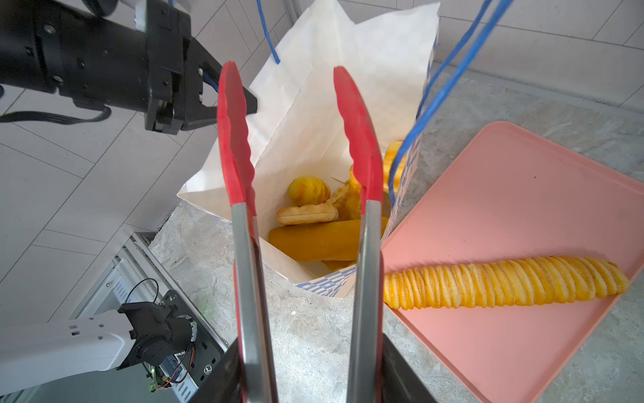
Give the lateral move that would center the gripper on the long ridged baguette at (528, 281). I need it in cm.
right by 30.3 cm
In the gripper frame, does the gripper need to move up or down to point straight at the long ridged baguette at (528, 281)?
down
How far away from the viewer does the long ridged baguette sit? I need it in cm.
31.7 cm
